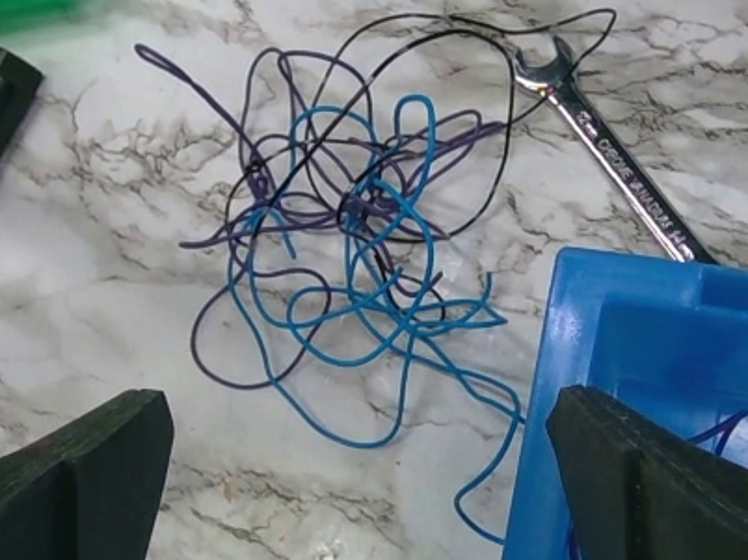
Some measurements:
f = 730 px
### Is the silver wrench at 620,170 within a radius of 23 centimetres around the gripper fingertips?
yes

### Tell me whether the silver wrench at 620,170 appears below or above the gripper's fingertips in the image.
above

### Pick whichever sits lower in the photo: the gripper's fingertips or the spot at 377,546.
the spot at 377,546

